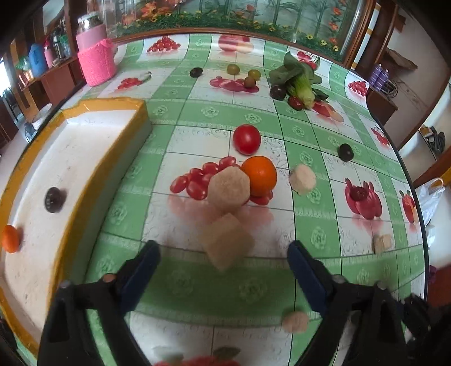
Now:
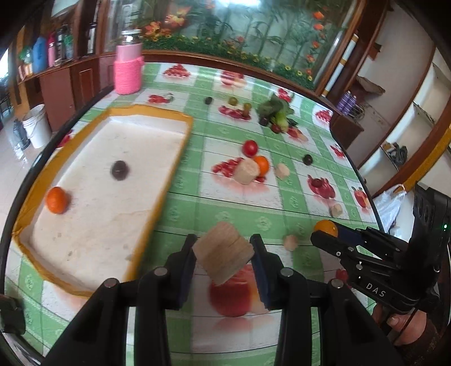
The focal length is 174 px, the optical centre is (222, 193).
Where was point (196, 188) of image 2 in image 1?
[142, 225]
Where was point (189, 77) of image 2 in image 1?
[178, 49]
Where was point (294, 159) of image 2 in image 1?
[324, 151]
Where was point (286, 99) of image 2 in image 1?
[310, 64]
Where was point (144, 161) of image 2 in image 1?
[83, 180]
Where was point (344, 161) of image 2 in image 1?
[389, 150]
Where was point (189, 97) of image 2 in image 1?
[172, 72]
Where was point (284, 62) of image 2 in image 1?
[305, 30]
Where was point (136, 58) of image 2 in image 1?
[99, 42]
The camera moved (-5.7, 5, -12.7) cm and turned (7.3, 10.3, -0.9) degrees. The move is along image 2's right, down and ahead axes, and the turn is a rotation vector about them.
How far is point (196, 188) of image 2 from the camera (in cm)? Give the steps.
Match in image 1: (142, 225)
Lens distortion: too large to triangulate
Depth ≈ 24.3 cm
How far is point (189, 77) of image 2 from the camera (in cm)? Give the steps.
Match in image 1: (178, 49)
Lens distortion: too large to triangulate
Depth ≈ 46.7 cm
